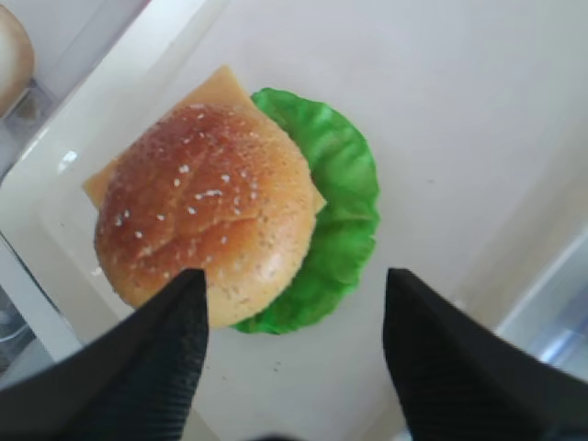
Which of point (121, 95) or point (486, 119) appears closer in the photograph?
point (486, 119)

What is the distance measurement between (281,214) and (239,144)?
3.0 centimetres

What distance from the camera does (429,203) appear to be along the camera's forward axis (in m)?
0.215

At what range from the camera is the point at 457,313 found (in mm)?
94

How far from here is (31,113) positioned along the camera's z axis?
0.298 meters

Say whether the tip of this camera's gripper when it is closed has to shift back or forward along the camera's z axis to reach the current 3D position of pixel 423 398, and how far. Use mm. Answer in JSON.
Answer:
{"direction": "back", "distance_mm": 30}

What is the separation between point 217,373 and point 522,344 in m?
0.142

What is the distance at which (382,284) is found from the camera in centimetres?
21.3

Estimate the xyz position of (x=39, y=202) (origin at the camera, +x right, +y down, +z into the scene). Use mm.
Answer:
(-158, -2, 279)

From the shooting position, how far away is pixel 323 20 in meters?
0.250

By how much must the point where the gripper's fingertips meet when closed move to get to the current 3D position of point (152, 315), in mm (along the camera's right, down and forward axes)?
(-29, -3, -32)

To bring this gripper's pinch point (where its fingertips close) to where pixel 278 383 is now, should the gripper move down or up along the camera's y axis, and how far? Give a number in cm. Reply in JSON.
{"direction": "down", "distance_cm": 6.0}

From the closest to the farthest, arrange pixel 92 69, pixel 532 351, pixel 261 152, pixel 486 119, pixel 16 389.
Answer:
pixel 16 389
pixel 261 152
pixel 532 351
pixel 486 119
pixel 92 69

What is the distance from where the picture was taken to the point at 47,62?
30.1cm

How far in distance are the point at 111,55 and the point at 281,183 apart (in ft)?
0.548

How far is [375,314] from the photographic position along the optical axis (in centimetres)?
21.1

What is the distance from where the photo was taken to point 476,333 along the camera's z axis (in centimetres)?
8.6

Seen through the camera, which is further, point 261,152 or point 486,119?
point 486,119

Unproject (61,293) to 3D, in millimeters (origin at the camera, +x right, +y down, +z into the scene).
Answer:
(-129, 48, 247)

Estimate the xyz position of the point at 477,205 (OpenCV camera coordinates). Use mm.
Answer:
(83, 0, 208)

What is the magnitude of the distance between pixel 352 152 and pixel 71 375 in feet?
0.521

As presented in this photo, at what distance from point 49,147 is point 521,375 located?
0.281m

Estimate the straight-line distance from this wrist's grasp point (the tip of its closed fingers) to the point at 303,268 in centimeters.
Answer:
8.3

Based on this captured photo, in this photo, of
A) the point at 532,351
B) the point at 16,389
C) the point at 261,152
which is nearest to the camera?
the point at 16,389

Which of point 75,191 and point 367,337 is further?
point 75,191

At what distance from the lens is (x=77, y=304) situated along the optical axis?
0.807 feet

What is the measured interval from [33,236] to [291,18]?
0.646 ft
